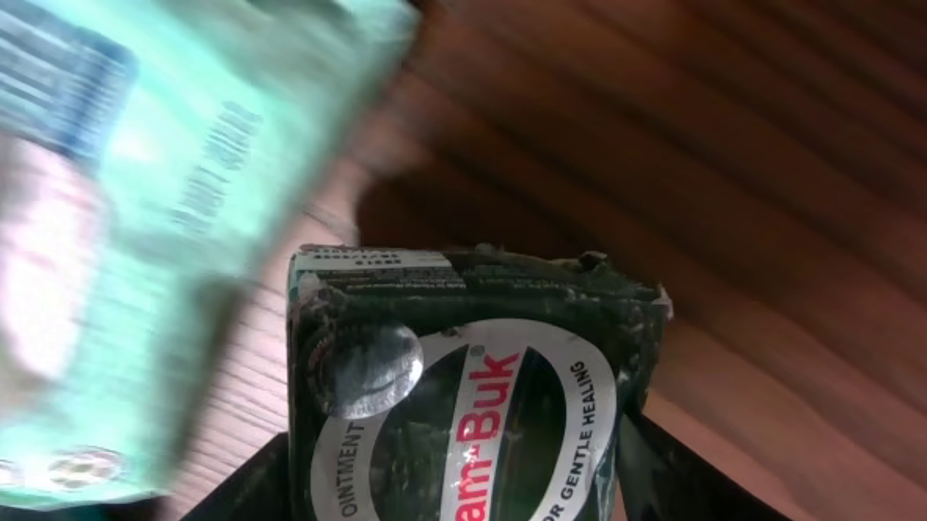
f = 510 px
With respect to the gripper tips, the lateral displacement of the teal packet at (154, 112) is 4.0 centimetres to the left.
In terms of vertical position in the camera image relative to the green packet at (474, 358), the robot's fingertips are further down.
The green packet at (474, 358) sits 3.0 centimetres from the gripper's fingertips.
